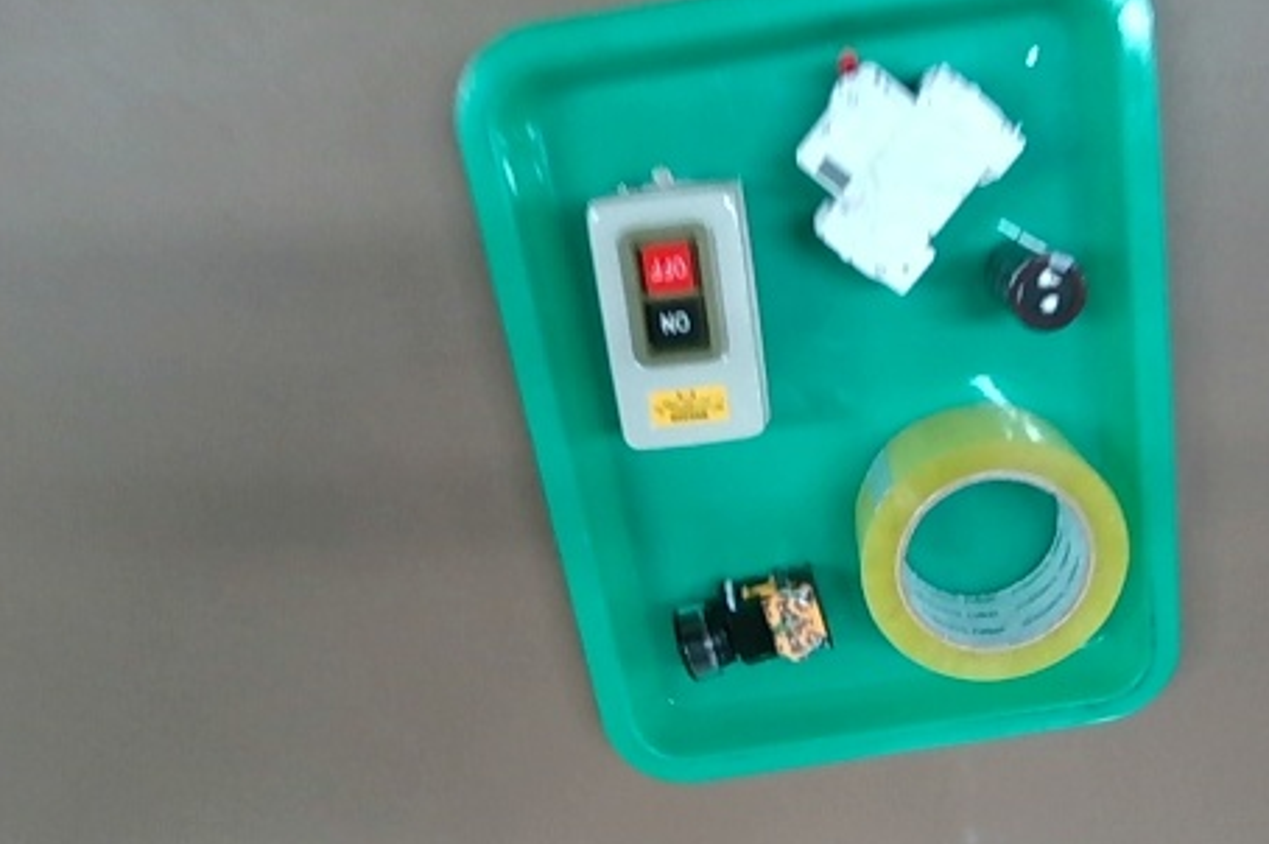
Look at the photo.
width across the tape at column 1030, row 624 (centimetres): 10.8
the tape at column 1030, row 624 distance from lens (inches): 18.4
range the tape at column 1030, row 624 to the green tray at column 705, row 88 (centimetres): 25.9
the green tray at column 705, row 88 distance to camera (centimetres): 42.4
